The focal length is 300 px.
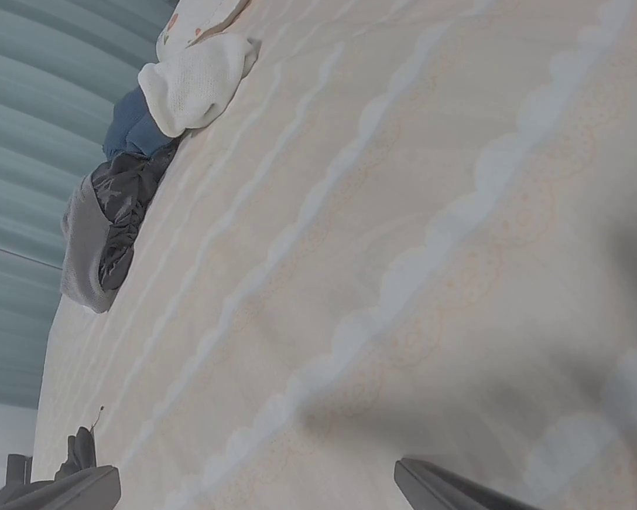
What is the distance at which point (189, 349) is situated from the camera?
0.649 feet

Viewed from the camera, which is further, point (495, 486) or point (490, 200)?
point (490, 200)

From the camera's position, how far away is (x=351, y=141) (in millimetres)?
169

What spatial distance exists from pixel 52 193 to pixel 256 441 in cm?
178.8

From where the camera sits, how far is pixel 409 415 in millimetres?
95

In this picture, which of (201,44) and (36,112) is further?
(36,112)

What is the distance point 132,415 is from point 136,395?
0.83 inches

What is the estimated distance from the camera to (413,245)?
12.1 centimetres

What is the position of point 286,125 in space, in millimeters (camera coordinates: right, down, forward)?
(-21, -96, 223)

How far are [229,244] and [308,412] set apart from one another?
0.134 meters

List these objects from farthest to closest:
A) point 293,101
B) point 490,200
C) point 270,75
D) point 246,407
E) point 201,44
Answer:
point 201,44, point 270,75, point 293,101, point 246,407, point 490,200

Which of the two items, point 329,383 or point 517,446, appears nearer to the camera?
point 517,446

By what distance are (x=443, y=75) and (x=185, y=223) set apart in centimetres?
25.0

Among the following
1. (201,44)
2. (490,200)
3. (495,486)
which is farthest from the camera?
(201,44)

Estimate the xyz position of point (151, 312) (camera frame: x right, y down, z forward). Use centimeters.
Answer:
(-16.9, 5.5, 27.4)

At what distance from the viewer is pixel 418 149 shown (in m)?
0.137

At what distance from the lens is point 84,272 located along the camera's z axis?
35.9 centimetres

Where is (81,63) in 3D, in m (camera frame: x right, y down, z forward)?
(-1.012, -0.956, 1.045)

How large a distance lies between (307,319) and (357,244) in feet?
0.135

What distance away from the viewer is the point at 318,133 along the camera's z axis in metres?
0.192

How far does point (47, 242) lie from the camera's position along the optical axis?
51.36 inches

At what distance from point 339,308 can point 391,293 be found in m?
0.024

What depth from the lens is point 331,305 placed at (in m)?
0.135
